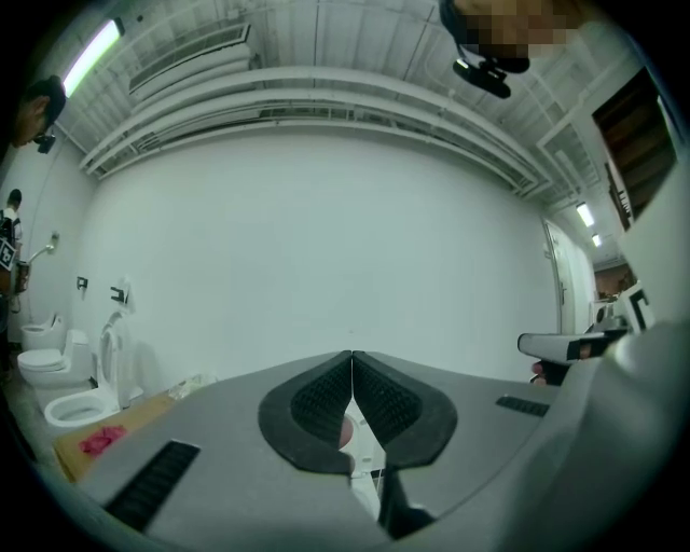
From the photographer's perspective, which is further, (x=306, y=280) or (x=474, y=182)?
(x=474, y=182)

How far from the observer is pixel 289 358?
2.444 ft

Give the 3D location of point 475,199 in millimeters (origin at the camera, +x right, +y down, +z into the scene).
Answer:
(1179, -683, 1181)

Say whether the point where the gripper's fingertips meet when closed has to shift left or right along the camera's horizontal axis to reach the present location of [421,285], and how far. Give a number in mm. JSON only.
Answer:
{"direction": "right", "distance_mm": 432}

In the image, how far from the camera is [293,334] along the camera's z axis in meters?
0.772

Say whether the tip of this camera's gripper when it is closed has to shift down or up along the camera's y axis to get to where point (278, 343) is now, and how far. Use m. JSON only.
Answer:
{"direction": "down", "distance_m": 0.298}

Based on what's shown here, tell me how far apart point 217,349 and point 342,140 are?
66.62 inches

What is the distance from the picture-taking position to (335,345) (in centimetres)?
78.8

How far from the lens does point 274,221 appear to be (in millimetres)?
884

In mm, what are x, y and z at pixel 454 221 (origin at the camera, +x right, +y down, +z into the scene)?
(813, -402, 1071)

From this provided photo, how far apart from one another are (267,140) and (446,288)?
174.4cm

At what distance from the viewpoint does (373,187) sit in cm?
103.1

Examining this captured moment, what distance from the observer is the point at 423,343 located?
846mm

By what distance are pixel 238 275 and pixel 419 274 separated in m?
1.042

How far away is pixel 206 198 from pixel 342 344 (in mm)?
1304

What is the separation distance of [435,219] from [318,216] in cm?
80.6

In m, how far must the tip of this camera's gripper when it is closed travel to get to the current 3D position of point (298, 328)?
0.753

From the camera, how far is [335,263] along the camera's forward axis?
87.6cm

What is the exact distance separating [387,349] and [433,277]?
1.704 ft

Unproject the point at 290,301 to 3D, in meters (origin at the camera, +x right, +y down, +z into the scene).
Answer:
(-0.292, 0.139, 0.804)

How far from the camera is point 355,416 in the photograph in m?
0.520

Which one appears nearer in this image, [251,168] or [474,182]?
[251,168]

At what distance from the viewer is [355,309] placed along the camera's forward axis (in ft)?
2.749

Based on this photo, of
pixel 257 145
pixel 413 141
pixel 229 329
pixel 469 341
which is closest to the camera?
pixel 229 329

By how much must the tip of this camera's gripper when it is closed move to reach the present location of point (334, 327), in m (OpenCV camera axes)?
(-0.072, 0.218, 0.697)

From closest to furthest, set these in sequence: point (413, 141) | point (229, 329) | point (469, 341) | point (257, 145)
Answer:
point (229, 329) < point (469, 341) < point (257, 145) < point (413, 141)
